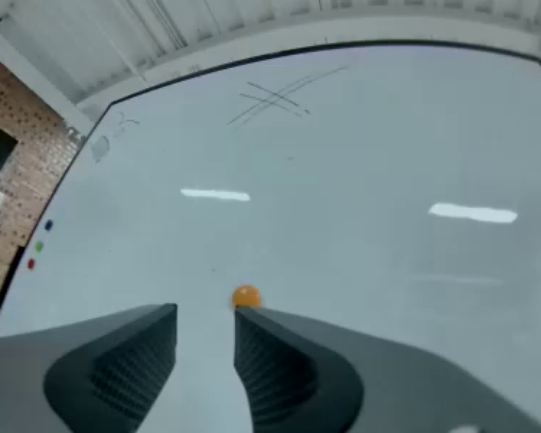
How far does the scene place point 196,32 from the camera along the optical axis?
1.323m

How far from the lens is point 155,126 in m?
0.401

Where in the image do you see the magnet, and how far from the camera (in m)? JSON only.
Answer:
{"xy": [245, 299], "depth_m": 0.216}

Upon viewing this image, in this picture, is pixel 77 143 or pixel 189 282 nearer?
pixel 189 282

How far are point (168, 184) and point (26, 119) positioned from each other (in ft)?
8.857

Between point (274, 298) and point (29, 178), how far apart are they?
2.754 metres

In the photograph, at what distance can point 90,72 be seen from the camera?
151.9 centimetres

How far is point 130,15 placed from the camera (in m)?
1.083

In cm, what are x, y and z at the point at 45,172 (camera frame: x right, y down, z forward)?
(-242.3, -44.5, 153.4)

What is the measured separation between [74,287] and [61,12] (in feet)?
8.308

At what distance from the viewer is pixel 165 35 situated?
1312 millimetres

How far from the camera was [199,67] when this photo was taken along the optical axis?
1.441 m

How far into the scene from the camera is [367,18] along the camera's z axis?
107.7 centimetres

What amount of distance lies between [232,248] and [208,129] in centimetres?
22.3

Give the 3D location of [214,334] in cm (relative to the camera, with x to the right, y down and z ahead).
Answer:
(-5.1, 12.1, 20.6)

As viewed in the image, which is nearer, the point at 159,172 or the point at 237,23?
the point at 159,172

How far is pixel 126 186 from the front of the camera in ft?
1.106

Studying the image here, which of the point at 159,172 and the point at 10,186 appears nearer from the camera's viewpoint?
the point at 159,172
